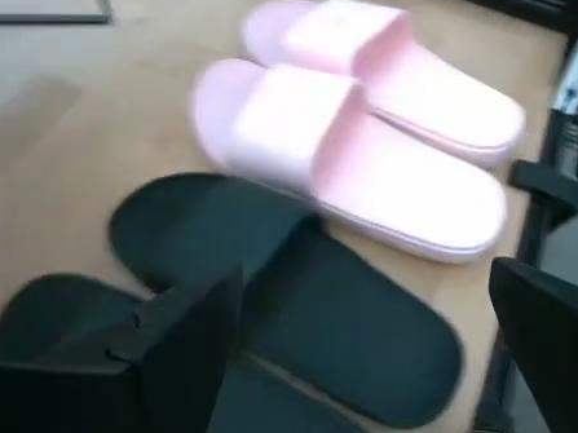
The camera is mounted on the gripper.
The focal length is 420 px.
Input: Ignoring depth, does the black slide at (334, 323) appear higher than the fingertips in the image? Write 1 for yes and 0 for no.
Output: 0
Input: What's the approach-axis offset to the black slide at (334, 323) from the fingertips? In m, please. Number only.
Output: 0.120
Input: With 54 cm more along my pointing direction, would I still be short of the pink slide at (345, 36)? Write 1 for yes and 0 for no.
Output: 0
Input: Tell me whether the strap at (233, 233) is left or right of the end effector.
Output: left
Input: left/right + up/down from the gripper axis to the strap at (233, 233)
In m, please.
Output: 0.068 to the left, 0.041 down
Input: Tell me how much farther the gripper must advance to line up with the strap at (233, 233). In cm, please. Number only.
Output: 12.4
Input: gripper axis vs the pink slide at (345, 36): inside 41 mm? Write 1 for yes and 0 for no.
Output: 0
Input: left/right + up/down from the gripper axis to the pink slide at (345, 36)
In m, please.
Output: 0.001 to the left, 0.069 up
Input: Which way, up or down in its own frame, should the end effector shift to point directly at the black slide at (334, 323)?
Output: down
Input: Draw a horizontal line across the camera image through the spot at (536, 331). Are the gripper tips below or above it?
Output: above
